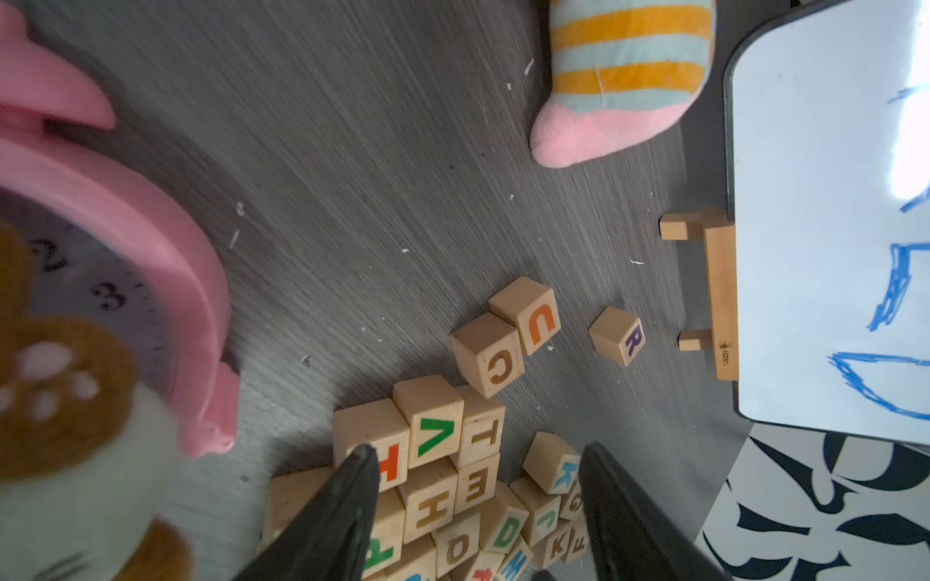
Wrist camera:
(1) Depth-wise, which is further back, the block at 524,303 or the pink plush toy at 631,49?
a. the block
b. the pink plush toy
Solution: a. the block
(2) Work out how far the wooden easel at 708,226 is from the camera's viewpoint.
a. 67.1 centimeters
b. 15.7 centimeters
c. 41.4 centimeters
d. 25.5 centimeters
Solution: d. 25.5 centimeters
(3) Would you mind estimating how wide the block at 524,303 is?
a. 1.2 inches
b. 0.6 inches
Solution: a. 1.2 inches
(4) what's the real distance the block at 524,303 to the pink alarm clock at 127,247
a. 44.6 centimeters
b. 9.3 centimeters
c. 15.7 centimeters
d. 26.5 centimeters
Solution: c. 15.7 centimeters
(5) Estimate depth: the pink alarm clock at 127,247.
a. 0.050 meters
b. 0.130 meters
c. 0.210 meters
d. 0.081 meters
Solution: d. 0.081 meters
